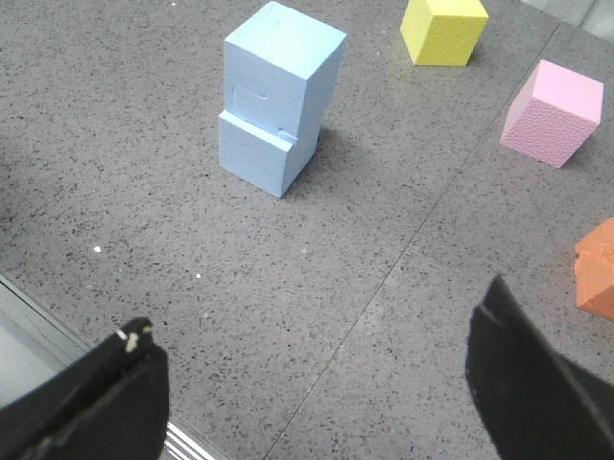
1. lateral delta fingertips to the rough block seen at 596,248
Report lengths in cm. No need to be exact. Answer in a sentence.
Centering the tool tip on the rough block seen at 596,248 calls for a sideways translation of 22 centimetres to the right.
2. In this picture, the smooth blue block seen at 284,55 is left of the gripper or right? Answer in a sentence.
For alignment with the smooth blue block seen at 284,55, the direction of travel is left.
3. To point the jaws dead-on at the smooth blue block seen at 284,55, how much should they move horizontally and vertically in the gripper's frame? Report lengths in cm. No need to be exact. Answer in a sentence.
The in-plane displacement from the gripper axis to the smooth blue block seen at 284,55 amounts to 2 centimetres to the left and 6 centimetres up.
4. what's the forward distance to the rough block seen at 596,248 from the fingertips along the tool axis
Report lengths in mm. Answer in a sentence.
For the fingertips to be even with the rough block seen at 596,248, the arm must advance 240 millimetres.
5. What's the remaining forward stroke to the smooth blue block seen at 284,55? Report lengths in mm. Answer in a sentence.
Depth-wise, along the approach, the smooth blue block seen at 284,55 lies in front of the fingers by 222 millimetres.
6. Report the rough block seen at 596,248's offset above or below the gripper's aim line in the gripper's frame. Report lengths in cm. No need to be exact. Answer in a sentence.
For the arm to point straight at the rough block seen at 596,248, its up/down shift in the tool frame is 8 centimetres down.
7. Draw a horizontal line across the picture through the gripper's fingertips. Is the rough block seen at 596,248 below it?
No.
